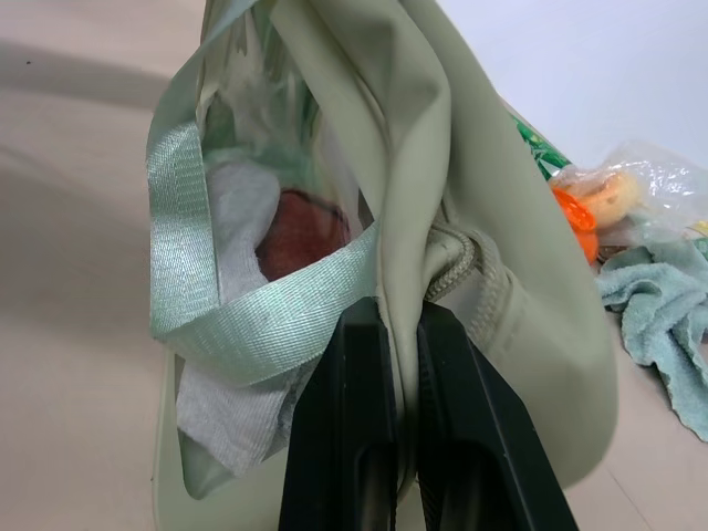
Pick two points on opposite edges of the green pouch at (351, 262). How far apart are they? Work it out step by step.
Physical span ≈ 12.3 cm
Opposite edges: (151, 266), (583, 258)
Apparent span = √((583 − 151)² + (266 − 258)²) = 432 px
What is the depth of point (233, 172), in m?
0.20
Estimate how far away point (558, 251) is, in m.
0.10
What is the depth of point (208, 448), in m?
0.14
